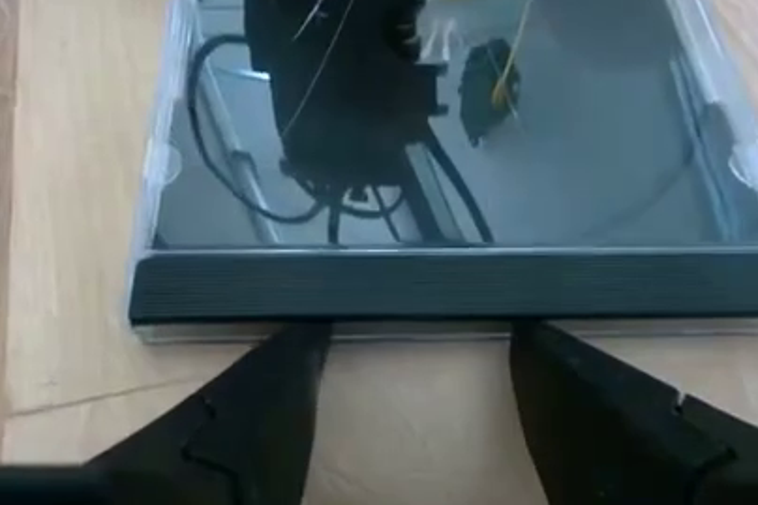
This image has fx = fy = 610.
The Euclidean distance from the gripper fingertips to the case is 44 mm.
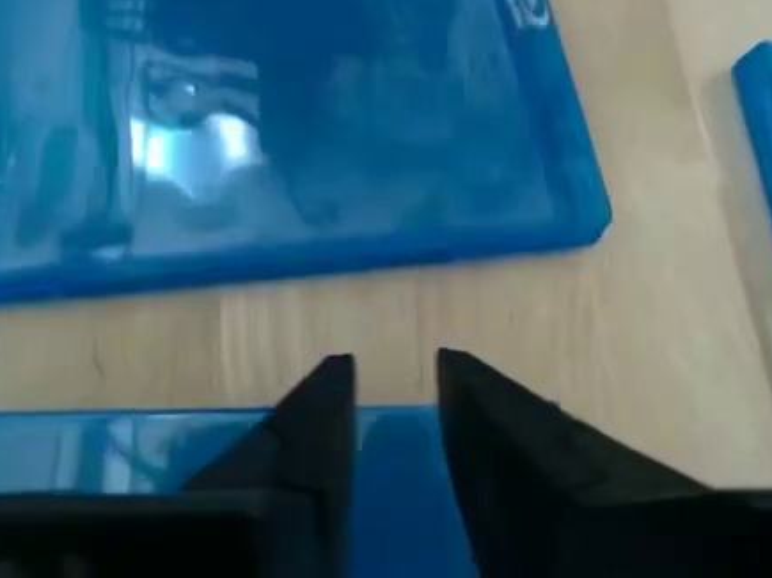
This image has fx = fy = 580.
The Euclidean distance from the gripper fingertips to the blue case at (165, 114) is 74 mm.
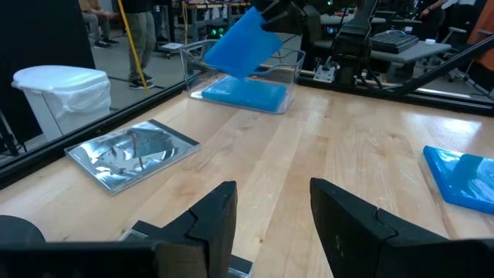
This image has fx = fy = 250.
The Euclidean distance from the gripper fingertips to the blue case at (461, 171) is 379 mm.
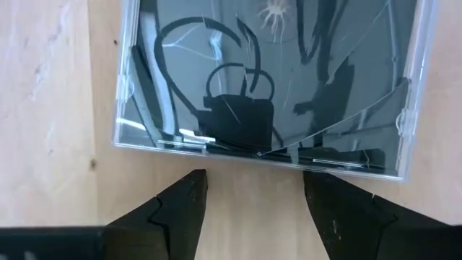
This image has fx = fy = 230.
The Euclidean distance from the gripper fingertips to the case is 43 mm.
